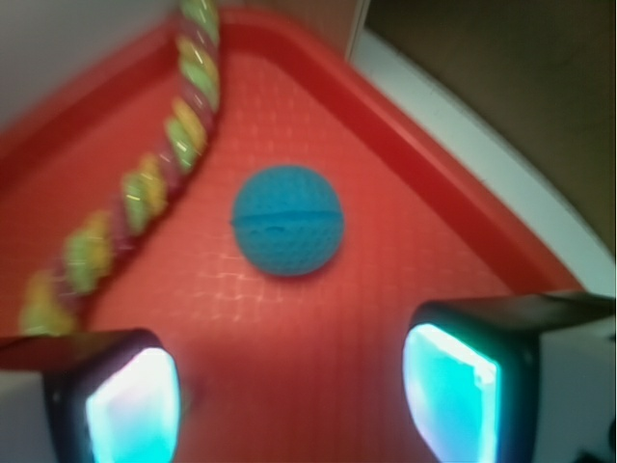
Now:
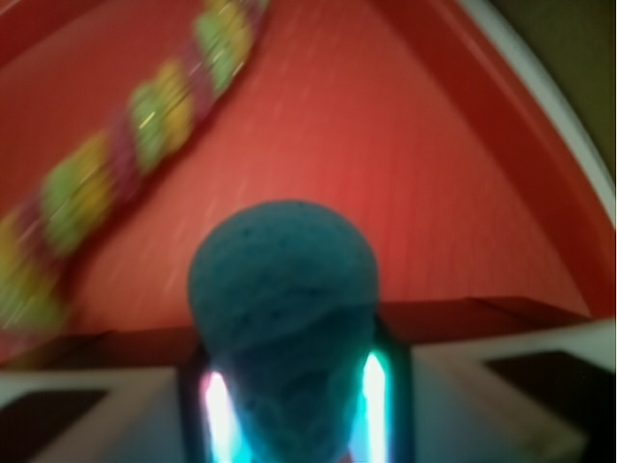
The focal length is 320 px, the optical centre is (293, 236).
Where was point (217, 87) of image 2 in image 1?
[185, 166]
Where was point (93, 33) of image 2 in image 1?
[99, 137]
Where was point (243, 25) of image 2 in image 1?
[198, 122]
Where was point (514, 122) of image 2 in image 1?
[415, 158]
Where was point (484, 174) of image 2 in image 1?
[404, 201]
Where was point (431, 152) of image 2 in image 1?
[355, 191]
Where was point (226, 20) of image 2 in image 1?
[185, 121]
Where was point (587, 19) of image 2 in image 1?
[482, 56]
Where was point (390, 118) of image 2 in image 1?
[320, 169]
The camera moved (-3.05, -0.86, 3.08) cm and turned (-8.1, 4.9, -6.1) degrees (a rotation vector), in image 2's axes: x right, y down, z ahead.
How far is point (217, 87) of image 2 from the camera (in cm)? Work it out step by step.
Match in image 1: (185, 166)
Lens distortion: small
With the camera's turn undone = (185, 166) rotated by (8.1, -4.9, 6.1) degrees = (159, 100)
Shift in x = 159 − 217 = -58 px
Pixels from centre = 159 − 293 = -134 px
Depth = (focal length × move right − pixels from centre × move ahead) ÷ shift = (320 × (-3.05) − (-134) × 3.08) ÷ (-58) = (-976 − (-412.72)) ÷ (-58) = -563.28 ÷ (-58) = 9.7 cm
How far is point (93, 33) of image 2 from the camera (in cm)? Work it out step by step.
Match in image 1: (99, 137)
Lens distortion: too large to triangulate
Depth by eye ≈ 10.0 cm
